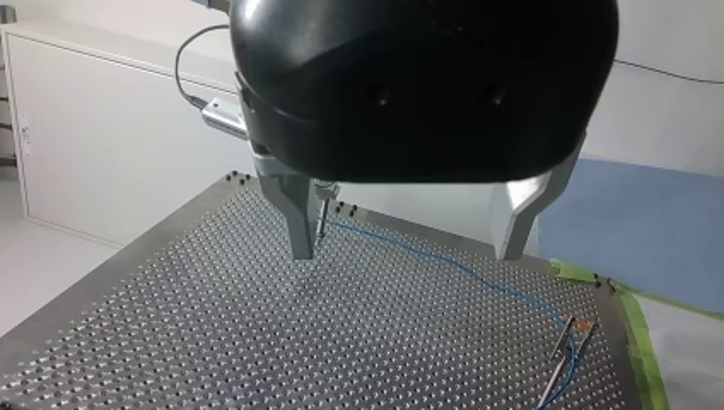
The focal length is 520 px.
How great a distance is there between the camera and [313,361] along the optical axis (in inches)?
26.46

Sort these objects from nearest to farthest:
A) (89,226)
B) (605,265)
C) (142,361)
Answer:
(142,361)
(605,265)
(89,226)

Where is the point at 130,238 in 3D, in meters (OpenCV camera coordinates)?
(-0.862, 0.062, 1.891)

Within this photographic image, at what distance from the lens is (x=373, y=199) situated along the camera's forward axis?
5.166ft

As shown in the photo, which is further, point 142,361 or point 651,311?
point 651,311

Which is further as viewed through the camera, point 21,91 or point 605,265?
point 21,91

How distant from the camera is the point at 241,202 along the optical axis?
1.009 metres

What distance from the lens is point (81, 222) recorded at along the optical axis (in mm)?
1890

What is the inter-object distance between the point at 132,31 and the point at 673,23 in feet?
5.277

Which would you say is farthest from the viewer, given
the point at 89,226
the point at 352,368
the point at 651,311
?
the point at 89,226

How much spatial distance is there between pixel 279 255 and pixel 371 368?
0.279 m

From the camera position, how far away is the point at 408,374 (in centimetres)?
68.4

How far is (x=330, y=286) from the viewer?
824 mm

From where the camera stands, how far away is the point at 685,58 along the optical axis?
1338mm

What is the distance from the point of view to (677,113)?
1405 millimetres

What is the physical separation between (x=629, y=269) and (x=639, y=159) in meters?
0.524

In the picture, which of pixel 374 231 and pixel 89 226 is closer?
pixel 374 231

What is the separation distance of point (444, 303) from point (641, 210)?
63.2 centimetres

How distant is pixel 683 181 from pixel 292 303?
1043 millimetres

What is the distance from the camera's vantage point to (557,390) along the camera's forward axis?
0.713 m

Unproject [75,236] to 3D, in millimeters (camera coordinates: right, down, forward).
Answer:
(-1081, 57, 1931)

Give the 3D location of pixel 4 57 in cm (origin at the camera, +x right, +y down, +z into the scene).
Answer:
(-115.1, -51.9, 163.8)

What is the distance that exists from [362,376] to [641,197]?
0.895 metres
